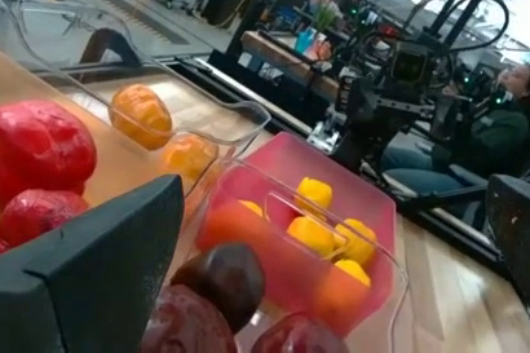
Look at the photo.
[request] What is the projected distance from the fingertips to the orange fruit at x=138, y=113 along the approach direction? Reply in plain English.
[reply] Still 32.6 cm.
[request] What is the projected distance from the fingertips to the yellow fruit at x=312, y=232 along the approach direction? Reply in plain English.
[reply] Still 25.9 cm.
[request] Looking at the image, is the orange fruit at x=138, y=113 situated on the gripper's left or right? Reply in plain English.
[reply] Hmm, left.
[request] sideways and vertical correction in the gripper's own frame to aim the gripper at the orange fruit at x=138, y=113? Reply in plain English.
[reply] Move the gripper 18.5 cm to the left and 8.6 cm down.
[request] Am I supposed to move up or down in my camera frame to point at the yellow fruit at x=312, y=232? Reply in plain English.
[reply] Down, toward the yellow fruit at x=312, y=232.
